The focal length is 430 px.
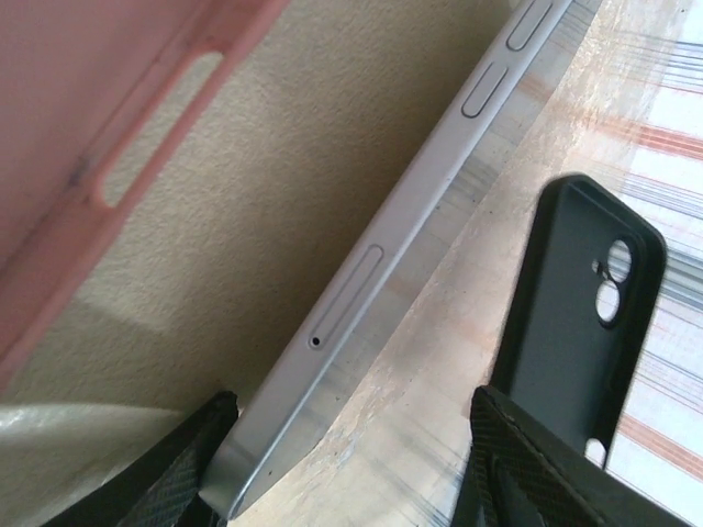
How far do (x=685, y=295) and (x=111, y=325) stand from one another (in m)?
0.848

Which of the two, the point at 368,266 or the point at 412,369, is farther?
the point at 412,369

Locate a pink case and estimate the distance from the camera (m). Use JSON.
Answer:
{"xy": [133, 99], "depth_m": 0.051}

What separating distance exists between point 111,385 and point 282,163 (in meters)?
0.047

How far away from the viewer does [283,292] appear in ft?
0.307

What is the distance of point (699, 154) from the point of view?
0.470m

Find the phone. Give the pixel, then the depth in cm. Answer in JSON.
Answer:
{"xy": [357, 288], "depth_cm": 7.6}

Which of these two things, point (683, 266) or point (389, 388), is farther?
point (683, 266)

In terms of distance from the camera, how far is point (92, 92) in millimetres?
46

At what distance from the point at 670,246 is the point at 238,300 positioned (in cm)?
78.6

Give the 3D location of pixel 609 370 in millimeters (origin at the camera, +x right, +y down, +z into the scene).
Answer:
(108, 45, 174)

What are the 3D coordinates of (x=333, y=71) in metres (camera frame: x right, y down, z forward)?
(-0.002, -0.033, 0.075)

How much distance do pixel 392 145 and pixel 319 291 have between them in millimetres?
39

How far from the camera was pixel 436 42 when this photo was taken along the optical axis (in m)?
0.095

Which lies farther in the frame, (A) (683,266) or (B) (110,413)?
(A) (683,266)

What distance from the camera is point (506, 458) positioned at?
0.081 m

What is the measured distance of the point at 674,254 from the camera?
67.5 cm

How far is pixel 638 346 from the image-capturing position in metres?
0.172

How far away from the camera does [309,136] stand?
77mm
